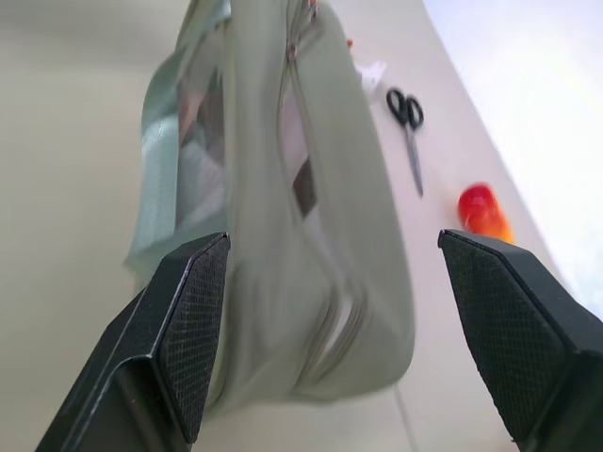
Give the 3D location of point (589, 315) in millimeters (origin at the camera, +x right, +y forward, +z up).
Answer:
(49, 61, -15)

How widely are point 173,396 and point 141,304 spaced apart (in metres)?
0.017

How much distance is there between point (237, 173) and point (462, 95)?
0.668 meters

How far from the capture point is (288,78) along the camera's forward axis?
0.162 metres

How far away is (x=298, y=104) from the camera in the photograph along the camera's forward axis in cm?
16.3

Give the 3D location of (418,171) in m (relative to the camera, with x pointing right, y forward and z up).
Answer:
(0.158, 0.481, 0.067)

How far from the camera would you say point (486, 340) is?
0.256 feet

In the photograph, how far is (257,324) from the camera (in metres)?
0.112

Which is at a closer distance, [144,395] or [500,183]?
[144,395]

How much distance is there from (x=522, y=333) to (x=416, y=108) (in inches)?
20.61

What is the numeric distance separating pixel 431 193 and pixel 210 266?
1.446 feet

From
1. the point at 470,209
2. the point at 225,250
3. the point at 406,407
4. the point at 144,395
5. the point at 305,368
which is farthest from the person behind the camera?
the point at 470,209

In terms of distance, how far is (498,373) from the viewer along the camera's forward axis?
0.074 meters

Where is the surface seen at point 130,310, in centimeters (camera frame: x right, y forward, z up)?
(-2.9, 6.5, -1.5)

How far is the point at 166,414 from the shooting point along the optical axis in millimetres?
64

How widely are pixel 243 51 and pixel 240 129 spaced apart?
0.126 feet

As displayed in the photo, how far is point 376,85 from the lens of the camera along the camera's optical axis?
47.5 cm

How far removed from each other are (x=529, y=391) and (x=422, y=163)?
46.6 centimetres

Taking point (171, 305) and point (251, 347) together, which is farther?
point (251, 347)

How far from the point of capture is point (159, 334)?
6.0 centimetres

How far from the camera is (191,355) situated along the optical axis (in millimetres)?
71

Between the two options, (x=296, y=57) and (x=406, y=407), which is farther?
(x=406, y=407)

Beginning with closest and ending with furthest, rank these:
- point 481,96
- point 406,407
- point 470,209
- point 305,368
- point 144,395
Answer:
point 144,395 < point 305,368 < point 406,407 < point 470,209 < point 481,96
